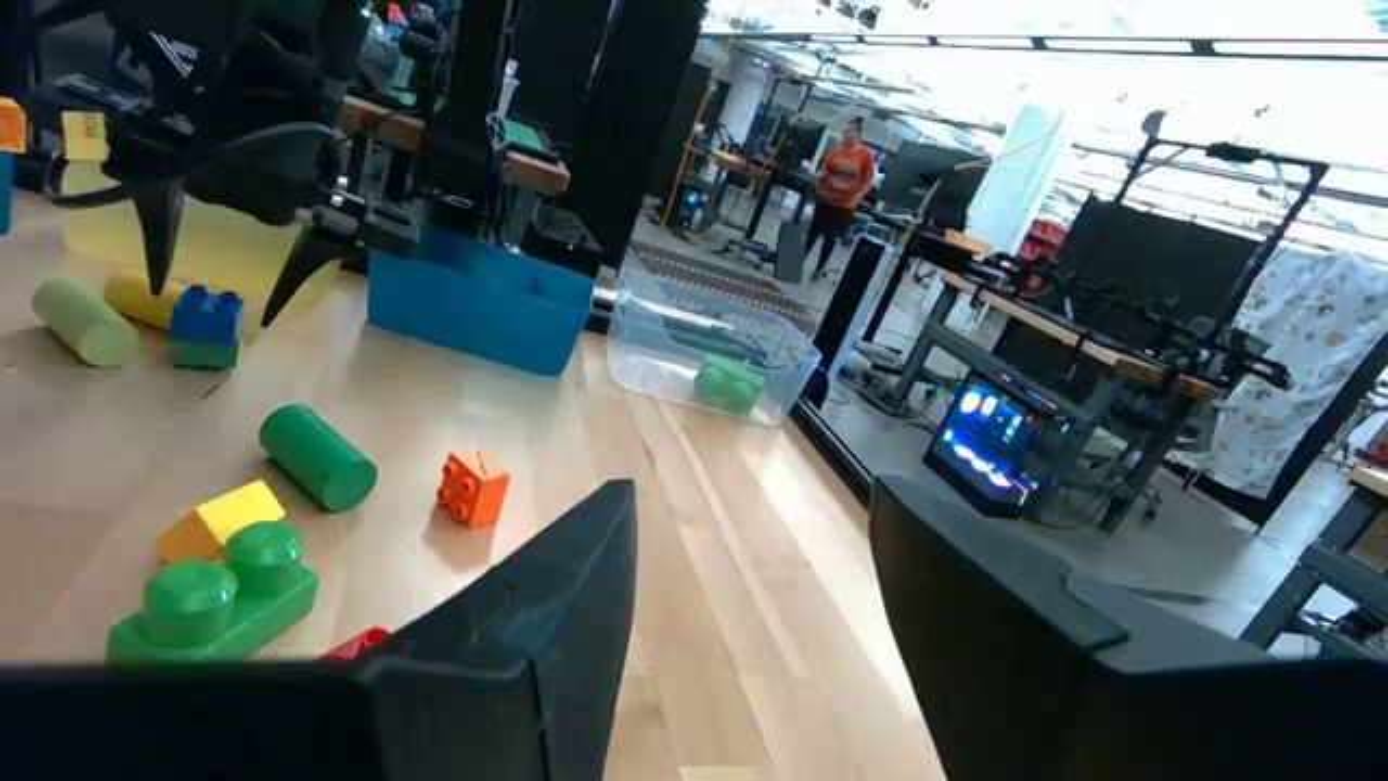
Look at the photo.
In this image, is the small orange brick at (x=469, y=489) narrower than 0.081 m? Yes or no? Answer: Yes.
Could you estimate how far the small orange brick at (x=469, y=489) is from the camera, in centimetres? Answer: 37.7
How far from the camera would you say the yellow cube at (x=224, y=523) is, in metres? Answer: 0.277
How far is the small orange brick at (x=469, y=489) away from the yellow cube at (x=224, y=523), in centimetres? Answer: 12.0
